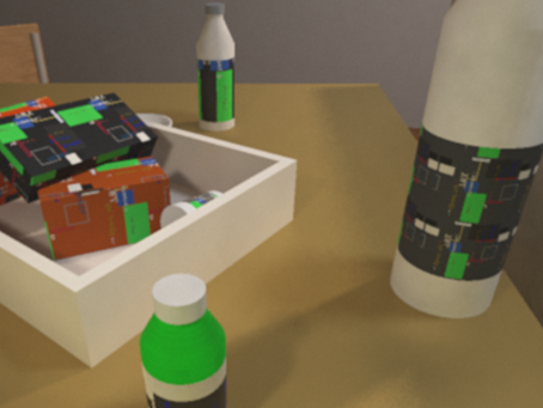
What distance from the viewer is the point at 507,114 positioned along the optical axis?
1.200 ft

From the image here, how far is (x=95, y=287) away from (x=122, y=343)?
0.070 meters

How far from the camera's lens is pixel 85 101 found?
57.0 centimetres

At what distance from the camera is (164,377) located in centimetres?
26.9

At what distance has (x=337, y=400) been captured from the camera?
357 mm

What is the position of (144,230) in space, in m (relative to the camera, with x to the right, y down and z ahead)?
(-0.139, 0.028, 0.526)

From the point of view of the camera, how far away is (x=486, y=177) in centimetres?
38.7

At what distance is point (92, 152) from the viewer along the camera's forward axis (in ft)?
1.699

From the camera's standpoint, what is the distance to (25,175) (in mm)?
462

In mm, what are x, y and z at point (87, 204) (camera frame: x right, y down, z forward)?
(-185, -1, 483)

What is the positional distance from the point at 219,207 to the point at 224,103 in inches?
16.89

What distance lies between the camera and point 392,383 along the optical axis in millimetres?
375

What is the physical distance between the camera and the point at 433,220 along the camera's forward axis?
418mm

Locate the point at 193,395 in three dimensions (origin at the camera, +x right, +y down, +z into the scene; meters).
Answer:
(-0.045, 0.110, 0.276)
